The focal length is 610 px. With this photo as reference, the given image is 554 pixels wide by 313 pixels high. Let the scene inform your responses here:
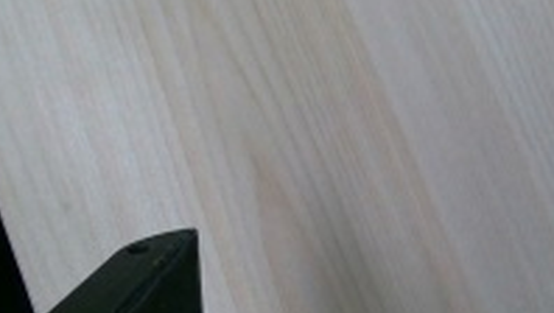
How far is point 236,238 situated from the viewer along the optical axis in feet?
0.529

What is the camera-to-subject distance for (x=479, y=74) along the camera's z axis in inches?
6.41

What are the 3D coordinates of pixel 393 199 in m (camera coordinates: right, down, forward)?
(0.031, 0.011, 0.158)

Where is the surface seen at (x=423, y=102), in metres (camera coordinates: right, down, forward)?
(0.040, -0.015, 0.163)

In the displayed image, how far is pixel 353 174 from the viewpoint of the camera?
161mm

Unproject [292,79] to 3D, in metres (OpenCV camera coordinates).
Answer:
(0.005, -0.021, 0.169)

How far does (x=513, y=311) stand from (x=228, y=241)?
0.251 feet

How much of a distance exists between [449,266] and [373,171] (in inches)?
1.26

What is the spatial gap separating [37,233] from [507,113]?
0.128 m

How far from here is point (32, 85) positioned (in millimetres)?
178

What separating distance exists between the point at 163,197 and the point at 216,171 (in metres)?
0.015

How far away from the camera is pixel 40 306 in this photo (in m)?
0.163

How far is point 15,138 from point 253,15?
0.235 feet

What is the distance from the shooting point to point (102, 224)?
16.6cm

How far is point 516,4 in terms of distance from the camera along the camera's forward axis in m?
0.166

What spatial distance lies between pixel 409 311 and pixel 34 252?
0.323ft

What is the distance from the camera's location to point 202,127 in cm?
16.9

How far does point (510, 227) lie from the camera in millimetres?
153

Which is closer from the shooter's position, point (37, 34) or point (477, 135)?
point (477, 135)

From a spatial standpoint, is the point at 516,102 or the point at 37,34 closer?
the point at 516,102
